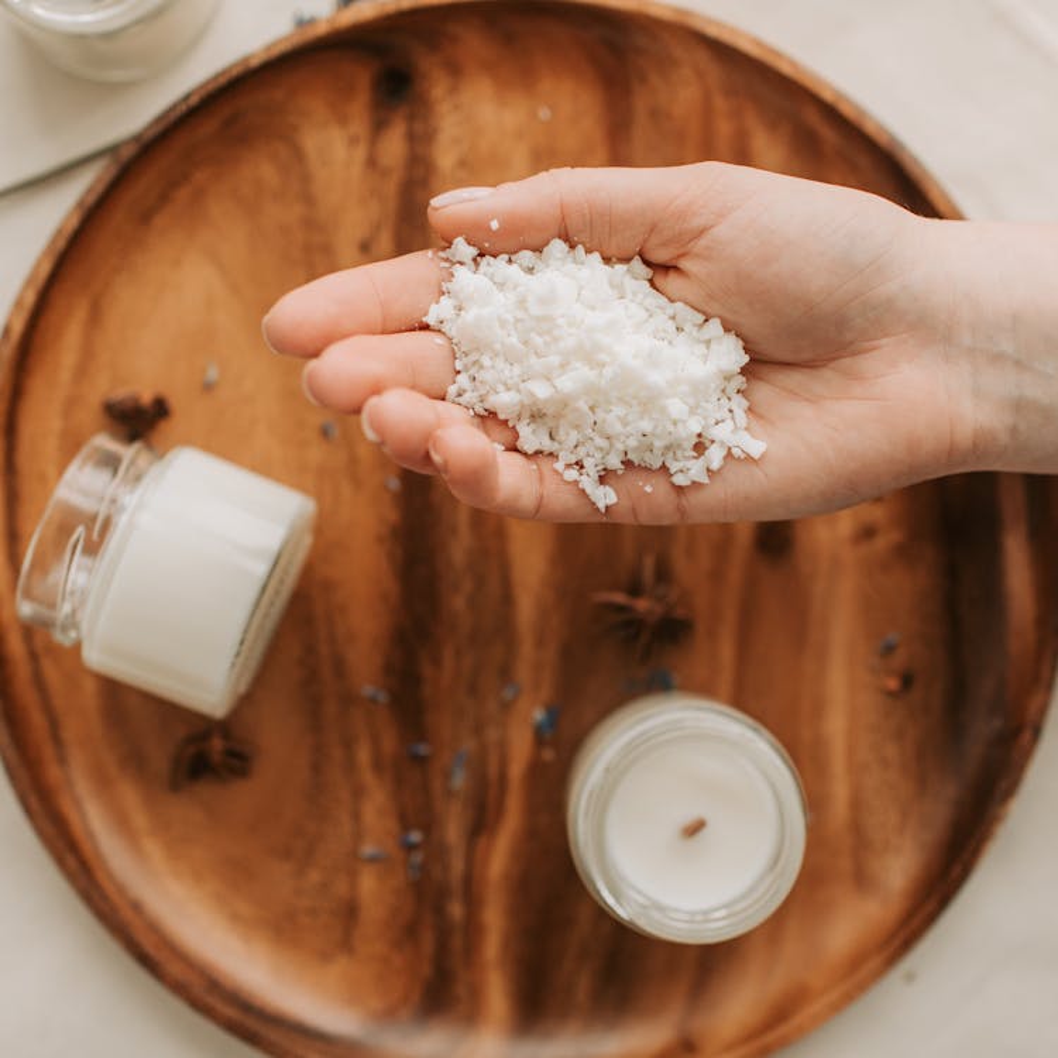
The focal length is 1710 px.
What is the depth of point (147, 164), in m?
0.516
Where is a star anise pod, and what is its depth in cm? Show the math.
Position in the image: (646, 610)
Edges: (628, 590), (672, 642)
Span in pixels = sqrt((672 - 628)^2 + (642 - 590)^2) = 68 px
Actual span: about 2.1 cm
Depth = focal length * actual span / span in pixels = 1710 * 2.1 / 68 = 52.8 cm
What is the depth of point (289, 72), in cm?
51.9
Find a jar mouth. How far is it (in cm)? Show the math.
Position in the image: (635, 746)
Edges: (624, 707), (742, 933)
Span in pixels = sqrt((742 - 624)^2 + (933 - 707)^2) = 255 px
Actual span: about 7.4 cm
Depth = focal length * actual span / span in pixels = 1710 * 7.4 / 255 = 49.6 cm
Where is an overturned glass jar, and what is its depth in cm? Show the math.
Position in the image: (167, 567)
Edges: (34, 539), (288, 596)
Span in pixels = sqrt((288 - 34)^2 + (596 - 539)^2) = 260 px
Actual span: about 7.6 cm
Depth = focal length * actual span / span in pixels = 1710 * 7.6 / 260 = 50.0 cm
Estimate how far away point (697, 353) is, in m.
0.472
